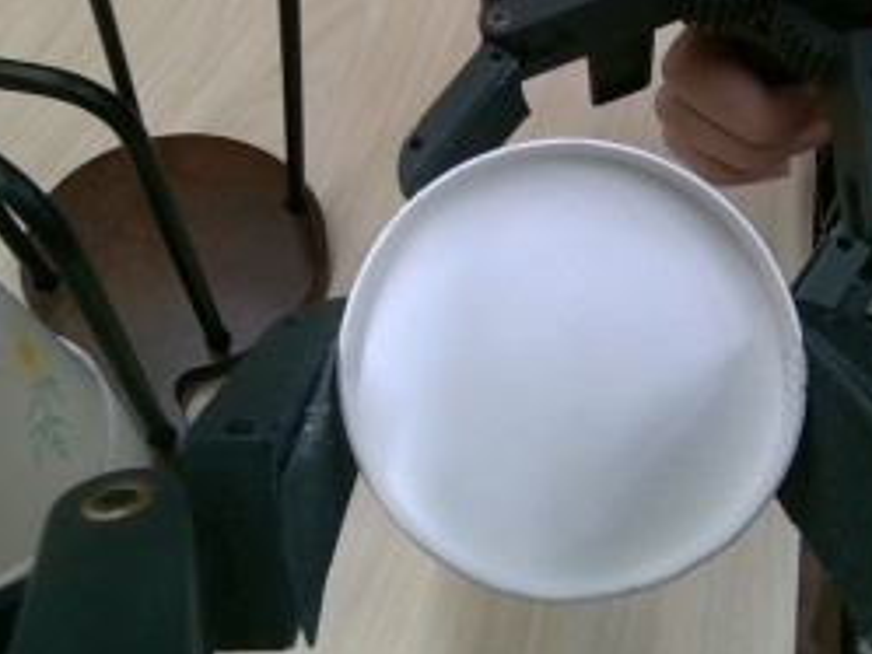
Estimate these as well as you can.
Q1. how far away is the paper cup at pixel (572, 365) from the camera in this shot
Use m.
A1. Around 0.086 meters.

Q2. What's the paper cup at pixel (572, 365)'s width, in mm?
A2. Around 52 millimeters.

